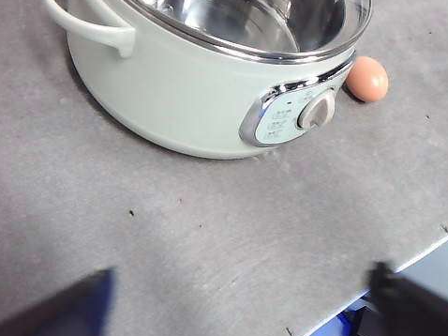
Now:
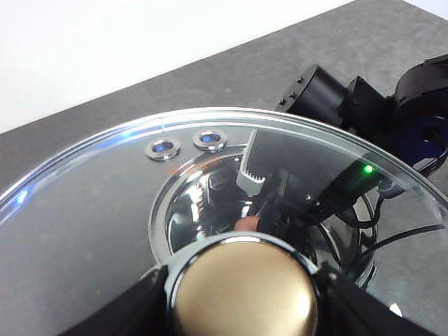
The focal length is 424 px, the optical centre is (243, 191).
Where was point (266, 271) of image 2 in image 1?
out of view
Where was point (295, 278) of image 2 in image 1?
moved
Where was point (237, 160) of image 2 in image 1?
out of view
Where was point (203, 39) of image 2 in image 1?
out of view
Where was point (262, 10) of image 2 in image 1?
out of view
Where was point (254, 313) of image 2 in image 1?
out of view
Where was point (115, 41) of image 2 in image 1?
out of view
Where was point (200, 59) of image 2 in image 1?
out of view
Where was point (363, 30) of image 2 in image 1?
out of view
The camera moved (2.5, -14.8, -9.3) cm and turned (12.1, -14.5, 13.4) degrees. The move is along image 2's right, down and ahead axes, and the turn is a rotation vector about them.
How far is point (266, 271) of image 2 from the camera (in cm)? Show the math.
Match in image 1: out of view, so can't triangulate
Depth by eye ≈ 11.4 cm
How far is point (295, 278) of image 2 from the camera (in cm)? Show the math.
Match in image 1: it moved, so can't triangulate
Depth by eye ≈ 11.4 cm
